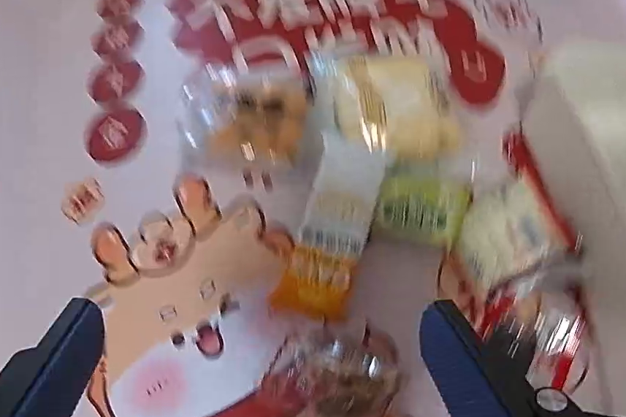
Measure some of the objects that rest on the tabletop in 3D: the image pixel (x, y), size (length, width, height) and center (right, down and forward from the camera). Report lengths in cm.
- clear plastic snack package: [332, 235], [11.2, 4.5, 4.4], [1.3, 1.7, 29.7] cm
- green snack packet: [424, 208], [6.2, 4.4, 3.4], [7.6, 0.4, 31.2] cm
- clear plastic snack package: [259, 119], [10.5, 8.1, 4.4], [-5.6, -6.3, 33.6] cm
- clear plastic snack package: [400, 106], [13.1, 10.9, 4.0], [5.7, -8.9, 35.6] cm

